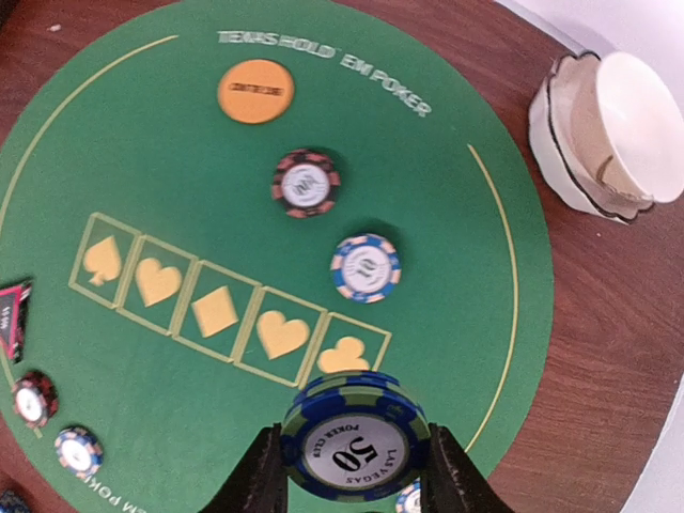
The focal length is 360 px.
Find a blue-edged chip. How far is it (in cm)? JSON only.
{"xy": [367, 267], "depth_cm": 21.7}
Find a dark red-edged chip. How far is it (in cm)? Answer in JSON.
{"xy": [305, 187], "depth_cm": 21.7}
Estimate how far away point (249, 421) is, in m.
0.222
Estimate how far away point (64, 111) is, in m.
0.208
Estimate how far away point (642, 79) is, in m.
0.202
